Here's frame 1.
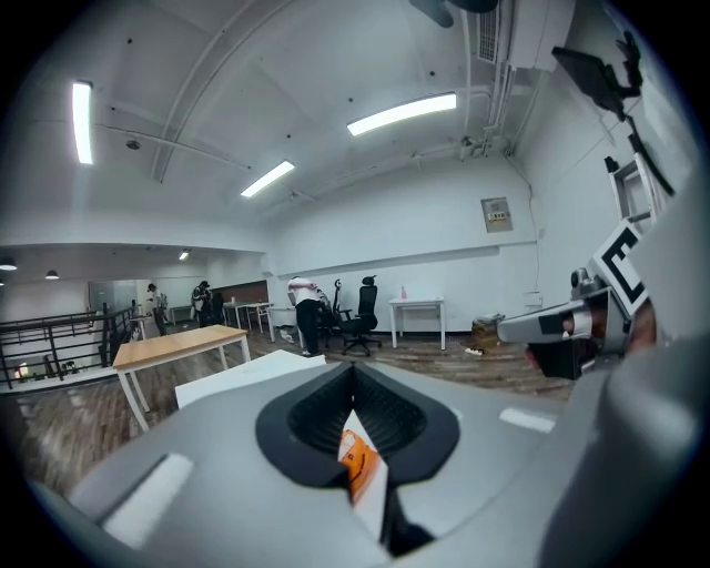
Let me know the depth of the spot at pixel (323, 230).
319 centimeters

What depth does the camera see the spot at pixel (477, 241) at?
212 centimeters

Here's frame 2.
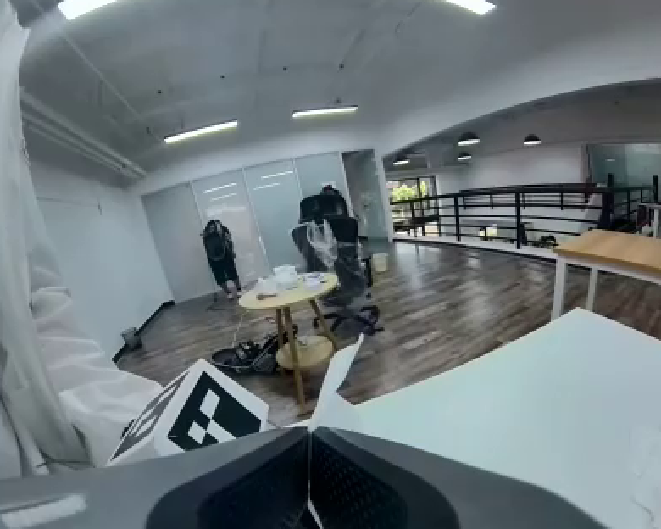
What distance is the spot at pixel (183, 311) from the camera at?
396 centimeters

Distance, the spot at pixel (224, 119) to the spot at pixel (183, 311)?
354 centimeters

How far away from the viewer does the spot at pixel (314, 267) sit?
183 centimeters

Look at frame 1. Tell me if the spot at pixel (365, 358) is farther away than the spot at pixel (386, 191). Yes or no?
no

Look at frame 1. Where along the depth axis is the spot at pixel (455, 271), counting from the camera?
234 centimeters

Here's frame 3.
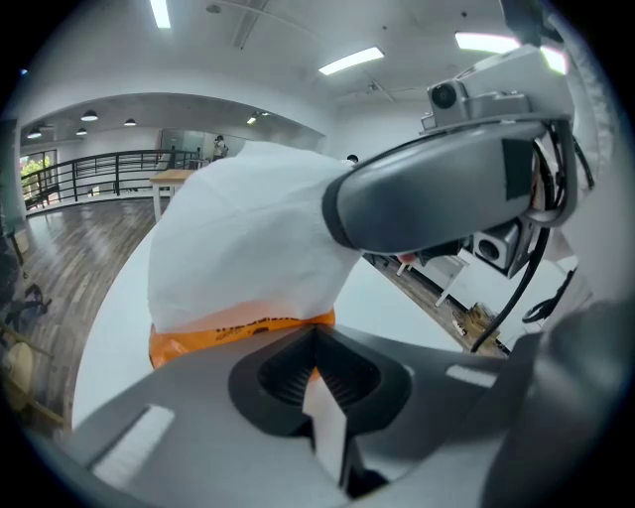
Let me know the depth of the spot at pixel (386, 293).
31 centimeters

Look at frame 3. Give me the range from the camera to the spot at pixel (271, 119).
395 centimeters

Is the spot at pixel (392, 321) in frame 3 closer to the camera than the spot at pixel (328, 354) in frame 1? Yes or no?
yes

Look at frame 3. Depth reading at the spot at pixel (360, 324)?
22 centimeters

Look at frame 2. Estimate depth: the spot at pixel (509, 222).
371 centimeters

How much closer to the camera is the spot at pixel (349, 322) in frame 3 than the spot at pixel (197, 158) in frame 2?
422 centimeters

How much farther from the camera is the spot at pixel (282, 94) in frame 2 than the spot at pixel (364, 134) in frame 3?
174 centimeters

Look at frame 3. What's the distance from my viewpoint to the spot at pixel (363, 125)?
243 centimeters

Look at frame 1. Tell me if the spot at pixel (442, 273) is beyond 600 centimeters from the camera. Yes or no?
no

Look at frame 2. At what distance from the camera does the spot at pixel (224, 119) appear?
431 centimeters

